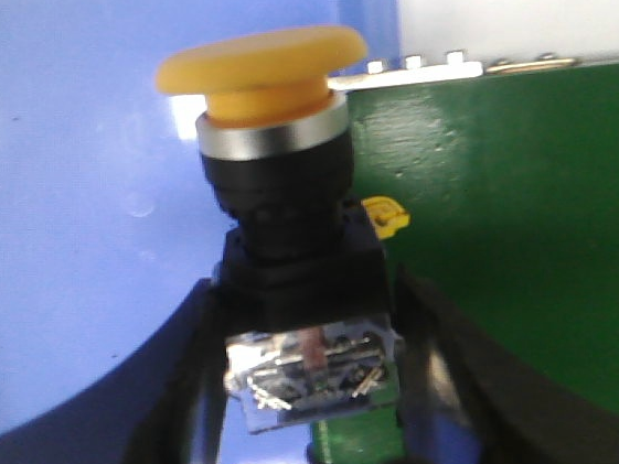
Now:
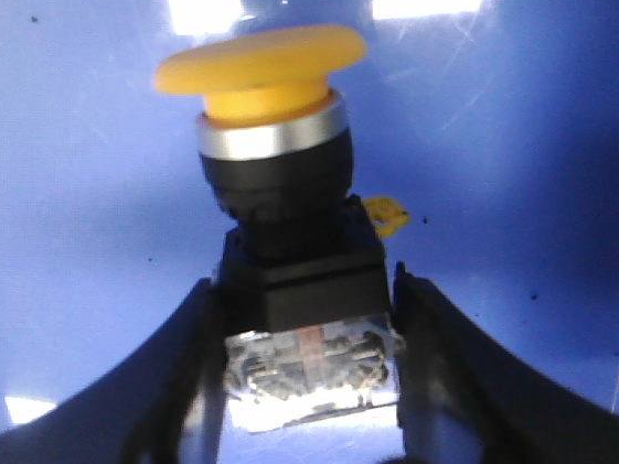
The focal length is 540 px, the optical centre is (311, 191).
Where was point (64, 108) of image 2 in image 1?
[20, 167]
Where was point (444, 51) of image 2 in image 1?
hidden
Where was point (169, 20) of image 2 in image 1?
[76, 121]
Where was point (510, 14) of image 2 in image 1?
hidden
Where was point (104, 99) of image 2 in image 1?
[41, 162]
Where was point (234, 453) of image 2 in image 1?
hidden
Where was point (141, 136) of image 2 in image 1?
[61, 182]
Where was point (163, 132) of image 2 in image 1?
[73, 180]
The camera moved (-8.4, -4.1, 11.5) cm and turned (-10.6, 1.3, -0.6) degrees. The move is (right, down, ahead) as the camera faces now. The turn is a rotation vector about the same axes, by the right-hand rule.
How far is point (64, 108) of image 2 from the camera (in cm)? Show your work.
Same point in image 1: (20, 167)
Lens distortion: small
Without the rotation = (20, 167) rotated by (10.6, -1.3, 0.6) degrees = (-3, 61)
Parallax in x = -3 - 64 = -67 px
Pixels from centre = -3 - 311 = -314 px
Depth = (focal length · move right - pixels from centre · move ahead) / parallax = (540 · (-8.4) - (-314) · 11.5) / (-67) = (-4536 - (-3611)) / (-67) = -925 / (-67) = 13.8 cm
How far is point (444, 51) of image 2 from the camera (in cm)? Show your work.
Same point in image 1: hidden, so can't triangulate
Depth ≈ 13.7 cm
